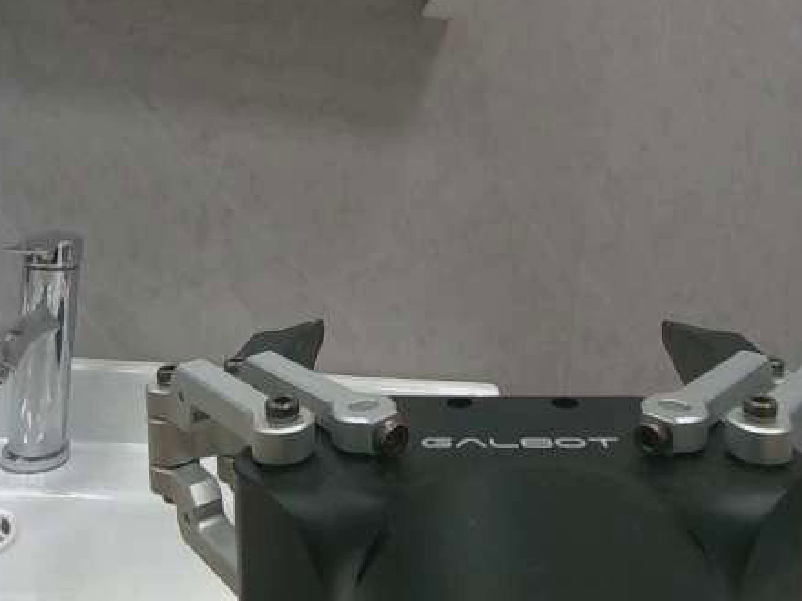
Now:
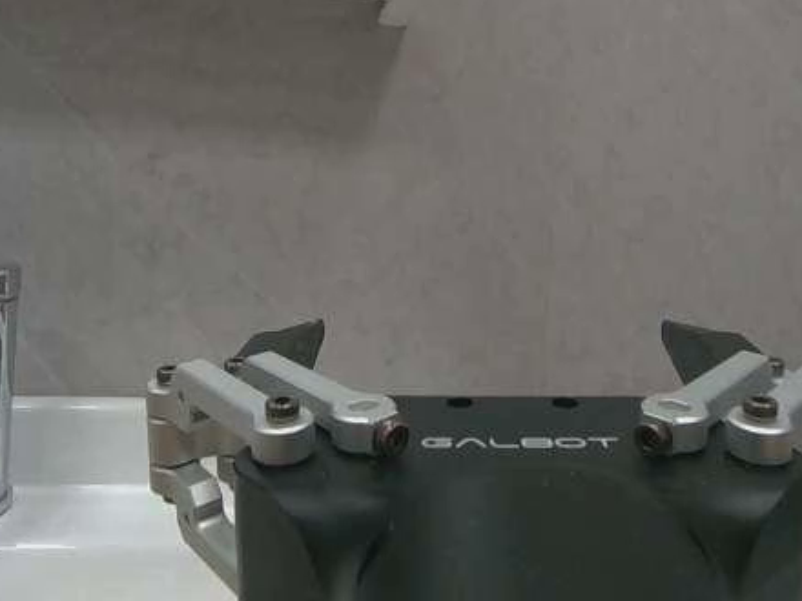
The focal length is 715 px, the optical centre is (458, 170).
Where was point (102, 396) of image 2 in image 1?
[151, 361]
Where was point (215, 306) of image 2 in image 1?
[259, 282]
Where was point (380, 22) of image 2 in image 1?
[424, 15]
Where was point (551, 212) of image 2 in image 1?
[583, 204]
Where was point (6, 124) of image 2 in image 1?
[69, 102]
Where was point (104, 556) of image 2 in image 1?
[154, 509]
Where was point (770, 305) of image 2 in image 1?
[794, 304]
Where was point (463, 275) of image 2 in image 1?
[495, 263]
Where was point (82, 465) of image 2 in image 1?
[132, 425]
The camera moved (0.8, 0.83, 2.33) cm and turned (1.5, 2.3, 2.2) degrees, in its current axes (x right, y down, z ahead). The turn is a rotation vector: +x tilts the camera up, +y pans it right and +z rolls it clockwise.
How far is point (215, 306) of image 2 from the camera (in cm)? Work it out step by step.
In image 1: (259, 282)
Lens distortion: small
Without the rotation = (259, 282) rotated by (-1.5, -2.3, -2.2) degrees = (232, 311)
Parallax in x = 232 - 215 = 17 px
Pixels from centre = 232 - 458 = -226 px
Depth = (focal length × move right - pixels from centre × move ahead) / parallax = (715 × 0.8 - (-226) × 2.33) / 17 = (572 - (-526.58)) / 17 = 1098.58 / 17 = 64.6 cm
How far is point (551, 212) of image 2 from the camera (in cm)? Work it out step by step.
In image 1: (583, 204)
Lens distortion: small
Without the rotation = (583, 204) rotated by (-1.5, -2.3, -2.2) degrees = (555, 218)
Parallax in y = 218 - 212 = 6 px, too small to triangulate
Depth ≈ 73.2 cm
